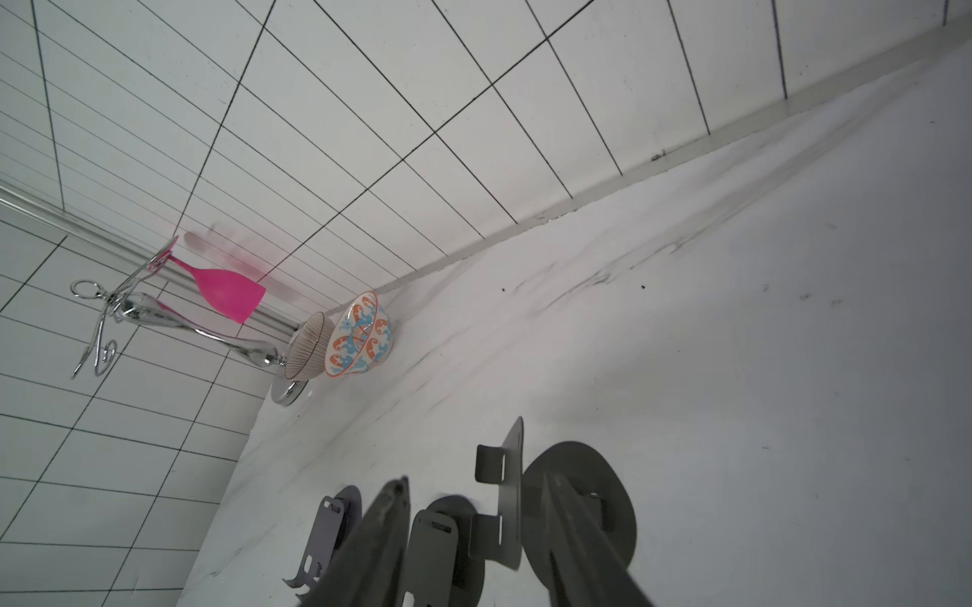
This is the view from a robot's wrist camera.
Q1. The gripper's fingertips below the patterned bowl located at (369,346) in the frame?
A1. yes

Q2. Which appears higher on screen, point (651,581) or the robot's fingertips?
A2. the robot's fingertips

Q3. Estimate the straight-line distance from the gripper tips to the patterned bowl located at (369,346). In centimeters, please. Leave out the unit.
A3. 37

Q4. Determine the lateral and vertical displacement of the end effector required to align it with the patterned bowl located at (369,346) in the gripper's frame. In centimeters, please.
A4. 14 to the left, 16 down

